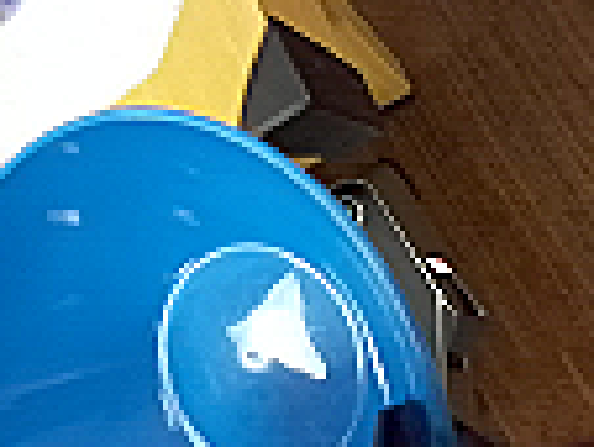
1. Tell me the distance between the camera and the spot at (423,307). In centimetres, please. Digits only.
70.4
2. Tell me the distance between the camera and the spot at (2,234). In centimetres, please. Digits only.
17.1
3. Tell me the distance between the camera and the spot at (396,70). In centimetres, please. Digits only.
81.2
4. Tell me the distance between the camera and the spot at (344,354). In centimetres, please. Digits only.
16.1
5. Tell me the distance between the camera and the spot at (312,197). In centimetres, please. Digits only.
12.3
6. Tell me the distance between the camera and the spot at (123,249). In centimetres, please. Digits only.
18.7
7. Next, the distance between the spot at (344,354) and the spot at (123,249). In centimetres, please. Digits only.
9.2
